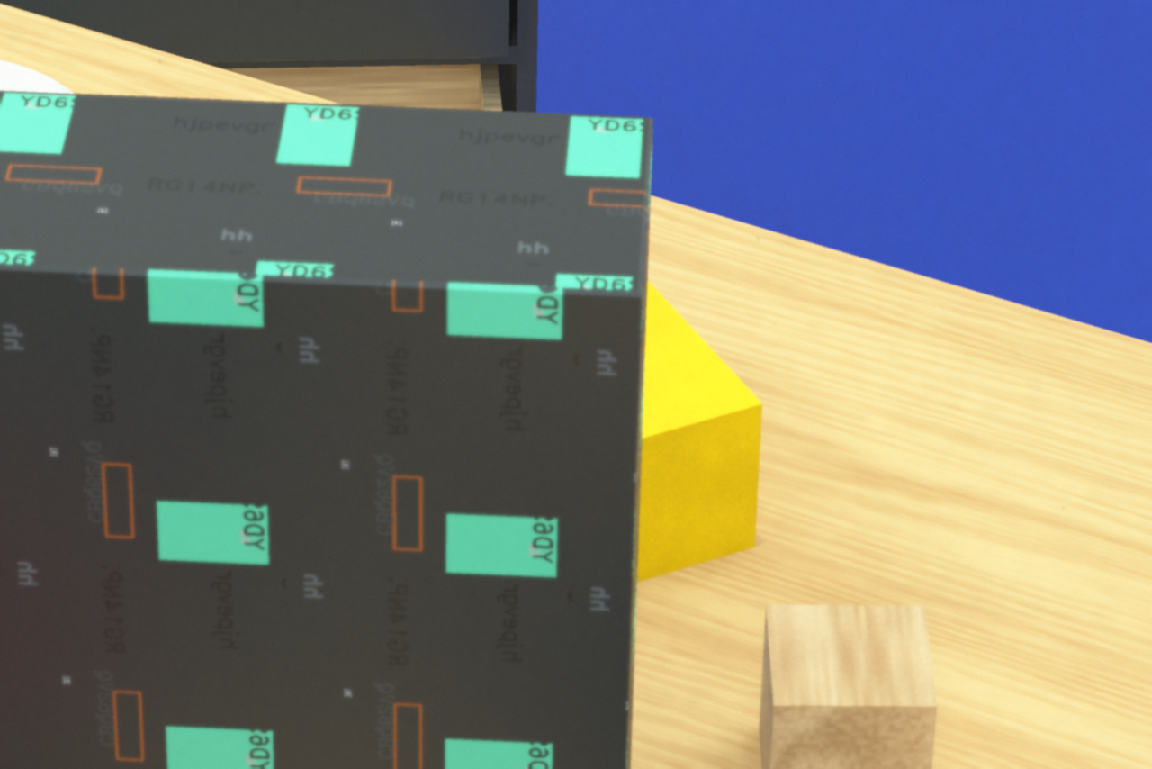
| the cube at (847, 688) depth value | 94.0 cm |
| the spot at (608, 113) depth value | 272.0 cm |
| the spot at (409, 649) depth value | 82.5 cm |
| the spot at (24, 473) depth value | 80.6 cm |
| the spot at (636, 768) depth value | 97.0 cm |
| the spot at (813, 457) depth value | 106.3 cm |
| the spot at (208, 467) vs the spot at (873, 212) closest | the spot at (208, 467) |
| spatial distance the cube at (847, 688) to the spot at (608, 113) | 179.4 cm |
